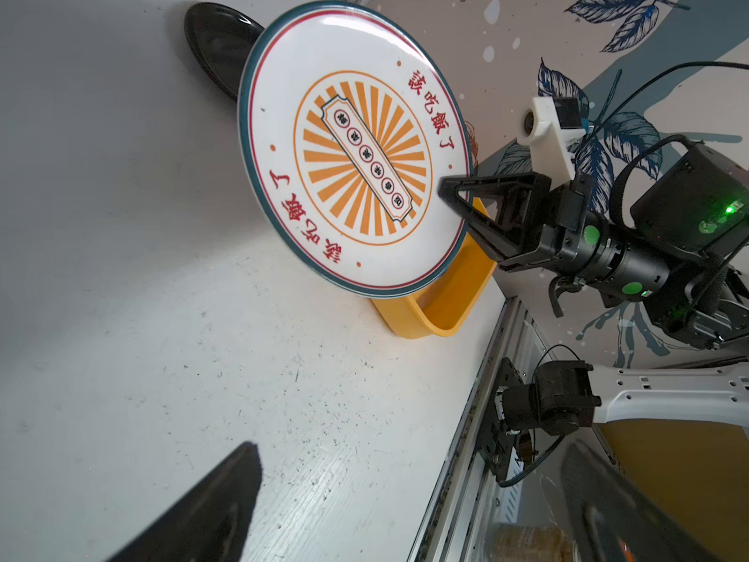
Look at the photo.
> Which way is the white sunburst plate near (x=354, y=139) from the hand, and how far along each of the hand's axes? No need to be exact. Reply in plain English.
4 centimeters left, 7 centimeters up and 17 centimeters forward.
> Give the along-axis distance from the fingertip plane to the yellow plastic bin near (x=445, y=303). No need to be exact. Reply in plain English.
About 35 centimeters, forward only.
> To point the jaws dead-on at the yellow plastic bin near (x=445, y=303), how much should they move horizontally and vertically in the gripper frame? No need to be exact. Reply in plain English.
Move 6 centimeters right and 16 centimeters down.
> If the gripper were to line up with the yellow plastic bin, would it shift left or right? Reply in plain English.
Easy: right.
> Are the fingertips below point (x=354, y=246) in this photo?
Yes.
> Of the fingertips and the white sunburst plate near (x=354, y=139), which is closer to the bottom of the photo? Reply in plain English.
The fingertips are nearer the bottom of the photo than the white sunburst plate near (x=354, y=139).
